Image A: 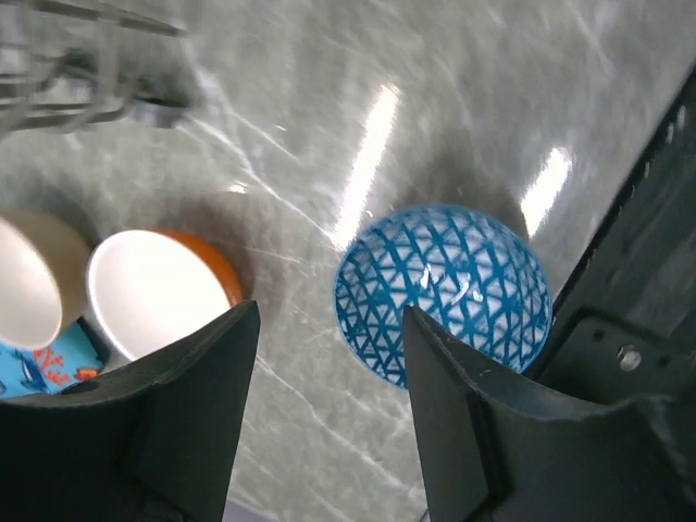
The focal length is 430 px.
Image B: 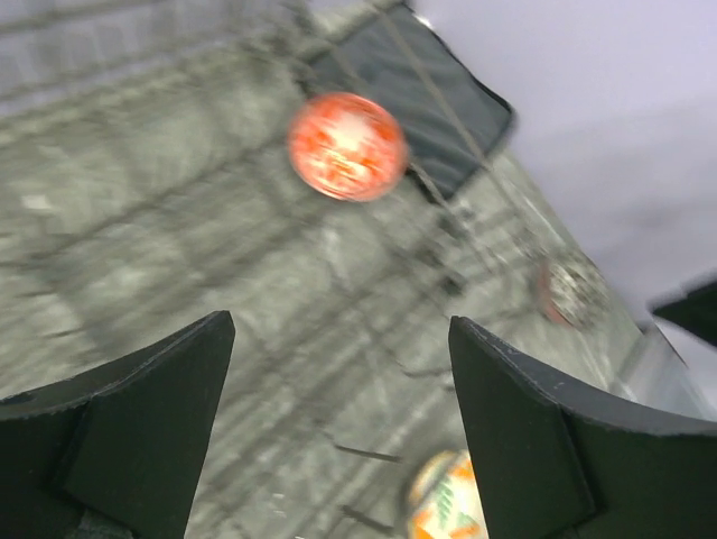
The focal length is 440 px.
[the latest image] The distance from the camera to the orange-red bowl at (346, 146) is 19.3in.
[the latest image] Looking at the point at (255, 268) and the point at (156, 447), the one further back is the point at (255, 268).
